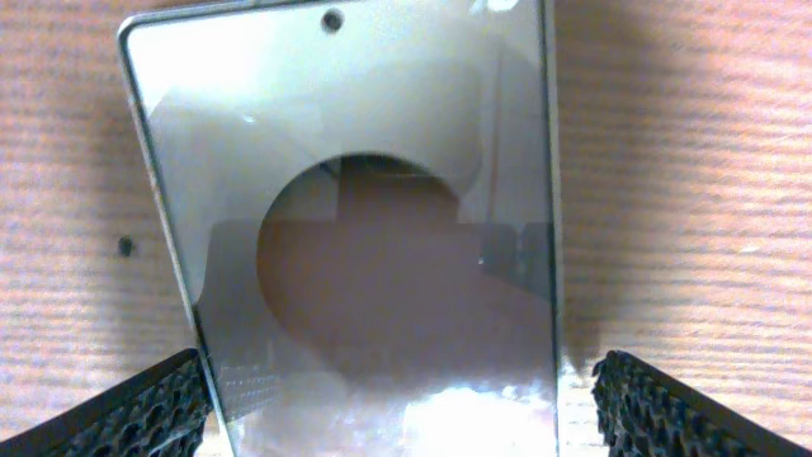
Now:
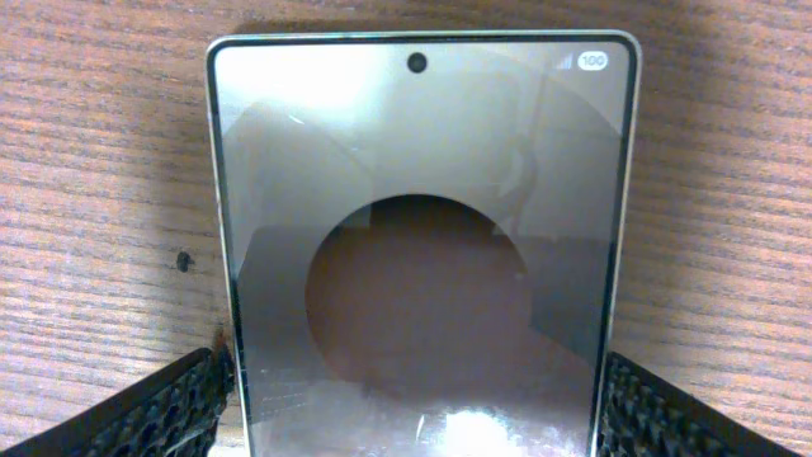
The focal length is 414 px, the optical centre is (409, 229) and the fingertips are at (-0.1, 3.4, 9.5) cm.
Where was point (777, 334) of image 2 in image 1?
[712, 264]
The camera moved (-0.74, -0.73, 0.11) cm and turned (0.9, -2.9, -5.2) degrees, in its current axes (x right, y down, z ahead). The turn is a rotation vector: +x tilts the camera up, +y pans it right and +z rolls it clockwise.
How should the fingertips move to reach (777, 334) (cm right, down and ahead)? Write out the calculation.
Match in image 1: (712, 264)
Lens distortion: small
Without the rotation = (712, 264) rotated by (-0.9, 2.9, 5.2) degrees = (741, 302)
Shift in x = 741 - 777 = -36 px
Pixels from centre = 741 - 409 = 332 px
Depth = (focal length * move right - pixels from centre * move ahead) / shift = (414 * (-0.74) - 332 * 0.11) / (-36) = (-306.36 - 36.52) / (-36) = -342.88 / (-36) = 9.5 cm
Right of the camera ≈ 8.6 cm
Down from the camera ≈ 2.5 cm
Offset = (right, down, depth) - fingertips = (8.6, 2.5, 9.5) - (-0.1, 3.4, 9.5) = (8.7, -0.9, 0.0) cm
Between the fingers? no
